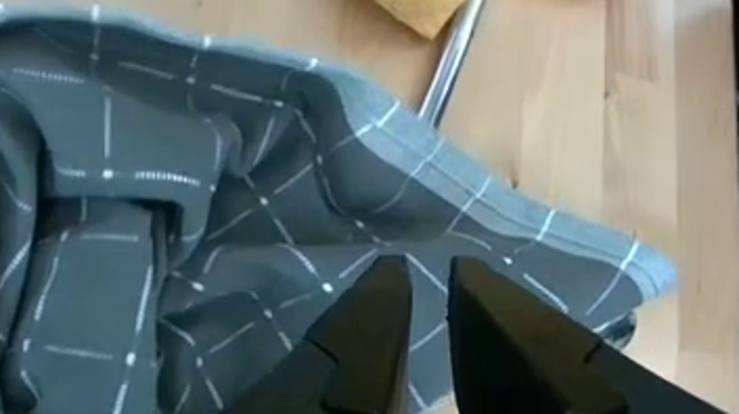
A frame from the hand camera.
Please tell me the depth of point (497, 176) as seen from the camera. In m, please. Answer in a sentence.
Point (497, 176) lies at roughly 0.302 m from the camera.
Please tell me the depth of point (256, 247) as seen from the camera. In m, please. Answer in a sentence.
Point (256, 247) lies at roughly 0.221 m from the camera.
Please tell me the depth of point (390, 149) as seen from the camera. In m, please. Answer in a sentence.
Point (390, 149) lies at roughly 0.244 m from the camera.
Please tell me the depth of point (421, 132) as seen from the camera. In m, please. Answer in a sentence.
Point (421, 132) lies at roughly 0.247 m from the camera.
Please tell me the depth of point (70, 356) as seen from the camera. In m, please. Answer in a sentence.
Point (70, 356) lies at roughly 0.187 m from the camera.
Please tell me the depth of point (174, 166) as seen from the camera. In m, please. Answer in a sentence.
Point (174, 166) lies at roughly 0.197 m from the camera.
